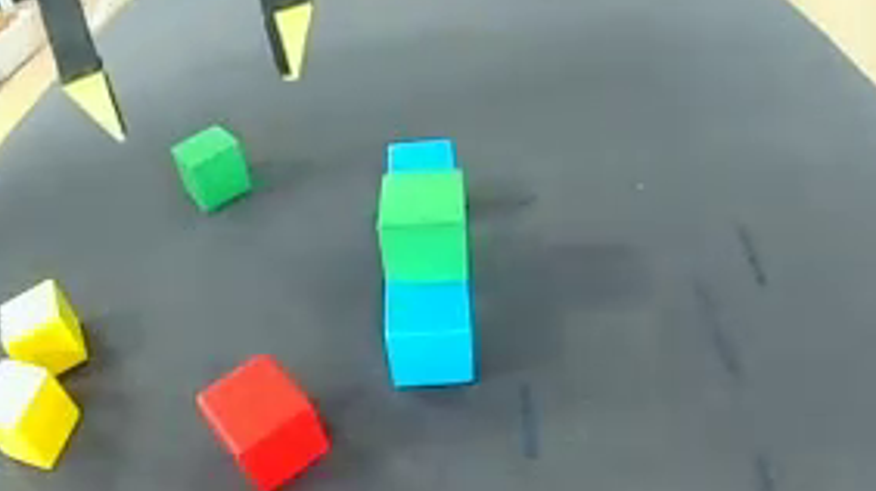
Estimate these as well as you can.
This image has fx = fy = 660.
Seen from the camera, does reaching the green cube seen at (427, 237) from its right put the hand between the red cube seen at (259, 414) and the green cube seen at (427, 237)?
No.
Someone faces the lens and wants the yellow cube seen at (26, 414). Starting from the red cube seen at (259, 414), which way should they reach, their left or right?
Right.
If the gripper were lined up over the green cube seen at (427, 237) but meant to reach the yellow cube seen at (26, 414), which way should it shift in the image, left or right?
Left.
